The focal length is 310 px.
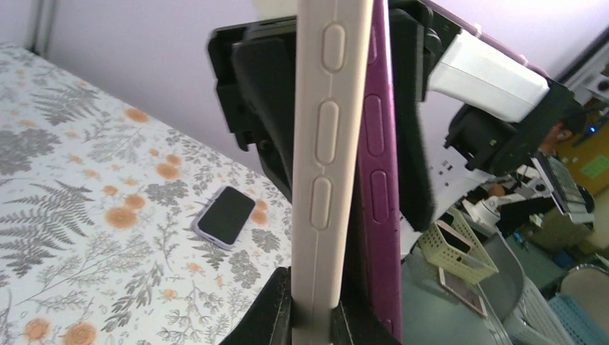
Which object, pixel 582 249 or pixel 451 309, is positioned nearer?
pixel 451 309

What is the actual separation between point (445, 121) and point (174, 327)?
0.686 meters

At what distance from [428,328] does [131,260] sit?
0.597 metres

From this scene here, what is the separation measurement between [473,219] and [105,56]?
4.700 ft

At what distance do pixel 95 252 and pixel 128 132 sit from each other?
287mm

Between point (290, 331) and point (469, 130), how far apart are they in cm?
41.4

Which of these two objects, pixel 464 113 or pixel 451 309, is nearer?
pixel 464 113

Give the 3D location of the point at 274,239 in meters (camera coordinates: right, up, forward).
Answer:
(-0.061, -0.134, 0.613)

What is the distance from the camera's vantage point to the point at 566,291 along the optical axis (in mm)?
1369

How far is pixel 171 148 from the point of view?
64.7 centimetres

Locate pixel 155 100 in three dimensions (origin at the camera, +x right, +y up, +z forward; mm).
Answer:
(-355, 166, 729)

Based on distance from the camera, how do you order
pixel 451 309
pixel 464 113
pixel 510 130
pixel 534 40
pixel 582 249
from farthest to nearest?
pixel 582 249, pixel 451 309, pixel 534 40, pixel 464 113, pixel 510 130

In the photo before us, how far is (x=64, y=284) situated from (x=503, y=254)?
1125 mm

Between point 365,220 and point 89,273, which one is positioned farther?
point 89,273

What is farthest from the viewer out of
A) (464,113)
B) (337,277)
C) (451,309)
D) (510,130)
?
(451,309)

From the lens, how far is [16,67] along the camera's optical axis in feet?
1.879

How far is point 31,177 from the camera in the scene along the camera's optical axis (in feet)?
1.413

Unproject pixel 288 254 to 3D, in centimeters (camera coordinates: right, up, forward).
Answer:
(-3.4, -16.1, 60.2)

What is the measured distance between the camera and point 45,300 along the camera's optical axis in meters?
0.335

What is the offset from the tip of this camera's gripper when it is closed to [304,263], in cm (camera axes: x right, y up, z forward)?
(-0.2, 1.5, -3.0)

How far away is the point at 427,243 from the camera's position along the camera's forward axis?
2.951 ft

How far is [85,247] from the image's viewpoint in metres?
0.400

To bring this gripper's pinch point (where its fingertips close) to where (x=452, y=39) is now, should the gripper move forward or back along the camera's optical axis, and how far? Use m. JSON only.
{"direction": "forward", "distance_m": 0.152}

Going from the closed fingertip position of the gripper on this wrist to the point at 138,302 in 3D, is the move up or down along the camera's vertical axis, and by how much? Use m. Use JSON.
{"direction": "down", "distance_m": 0.129}

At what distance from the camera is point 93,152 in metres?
0.524

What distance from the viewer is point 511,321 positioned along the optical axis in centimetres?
92.4

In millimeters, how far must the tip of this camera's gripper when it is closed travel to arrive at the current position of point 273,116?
54
